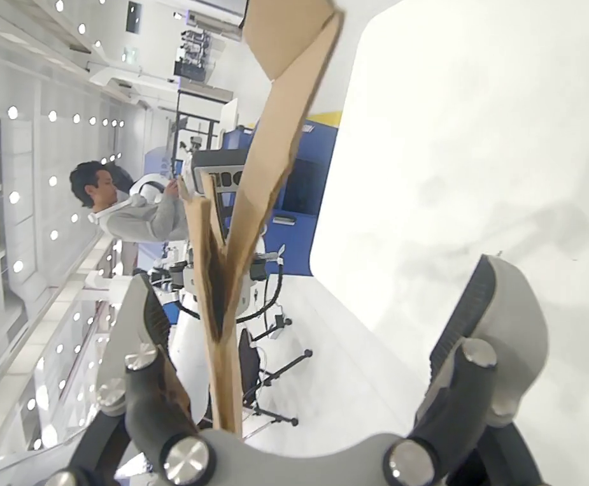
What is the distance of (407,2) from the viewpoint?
21.62 inches

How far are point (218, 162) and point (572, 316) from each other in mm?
364

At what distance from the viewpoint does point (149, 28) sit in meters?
5.790

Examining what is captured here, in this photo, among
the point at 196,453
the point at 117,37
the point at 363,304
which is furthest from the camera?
the point at 117,37

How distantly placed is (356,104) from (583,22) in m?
0.413

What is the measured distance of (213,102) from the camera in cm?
488.3

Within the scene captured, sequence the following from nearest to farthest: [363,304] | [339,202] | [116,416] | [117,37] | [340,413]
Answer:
[116,416], [363,304], [339,202], [340,413], [117,37]

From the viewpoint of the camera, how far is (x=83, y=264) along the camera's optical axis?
6.232 metres

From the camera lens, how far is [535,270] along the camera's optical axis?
1.010 feet

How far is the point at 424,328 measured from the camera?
16.84 inches

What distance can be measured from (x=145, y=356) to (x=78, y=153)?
25.394 ft

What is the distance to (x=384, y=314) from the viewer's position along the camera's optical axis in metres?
0.505

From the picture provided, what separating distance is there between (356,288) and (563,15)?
46.0cm

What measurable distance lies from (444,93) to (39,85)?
23.886 ft

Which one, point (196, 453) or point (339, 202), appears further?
point (339, 202)

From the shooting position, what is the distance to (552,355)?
0.283m

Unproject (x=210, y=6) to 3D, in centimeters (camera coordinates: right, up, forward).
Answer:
(-129.4, 373.1, 480.1)

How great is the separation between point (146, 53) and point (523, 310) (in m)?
7.560

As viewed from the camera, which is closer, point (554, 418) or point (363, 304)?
point (554, 418)

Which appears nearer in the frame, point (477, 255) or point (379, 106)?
point (477, 255)

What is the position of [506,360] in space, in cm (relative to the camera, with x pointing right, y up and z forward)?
(5.7, -3.1, 7.8)

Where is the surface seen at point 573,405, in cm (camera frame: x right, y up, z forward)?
(25.7, -14.9, 25.9)

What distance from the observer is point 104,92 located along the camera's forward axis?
244.67 inches
